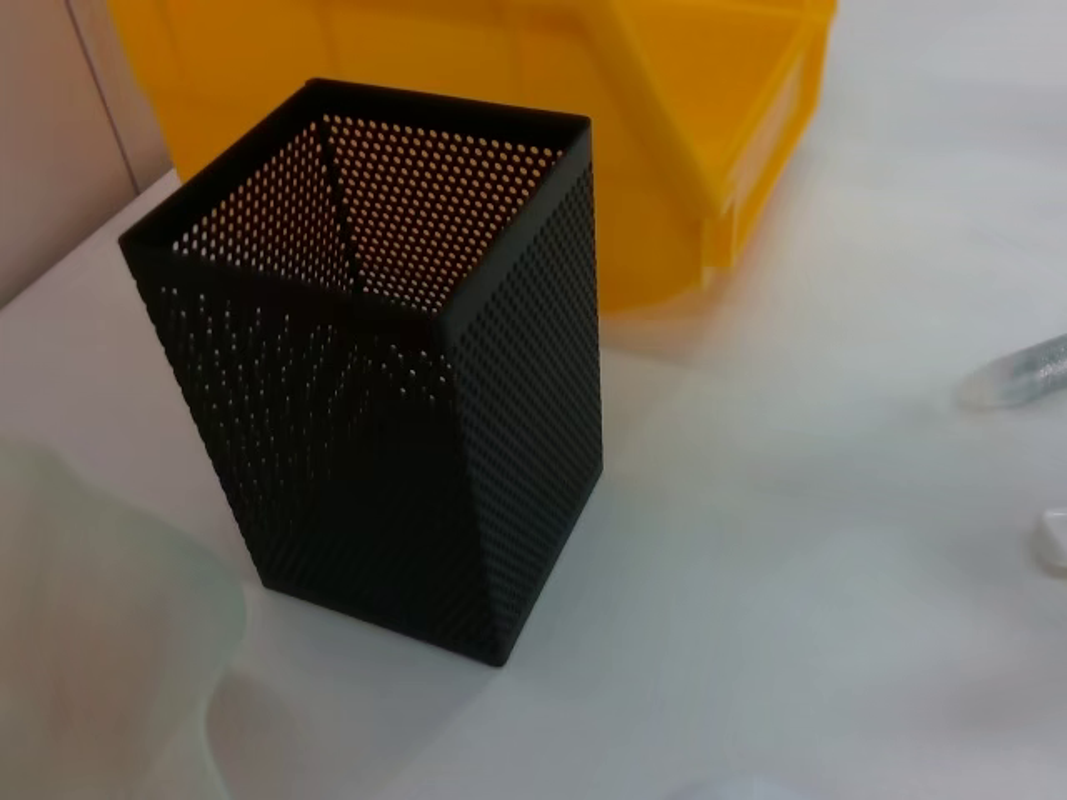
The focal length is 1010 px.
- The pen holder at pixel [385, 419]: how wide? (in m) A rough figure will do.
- 0.10 m
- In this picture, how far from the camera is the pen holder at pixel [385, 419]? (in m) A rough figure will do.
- 0.20 m
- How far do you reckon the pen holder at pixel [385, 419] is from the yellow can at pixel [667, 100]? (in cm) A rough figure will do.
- 12 cm
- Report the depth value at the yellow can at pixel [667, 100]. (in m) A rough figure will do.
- 0.26 m
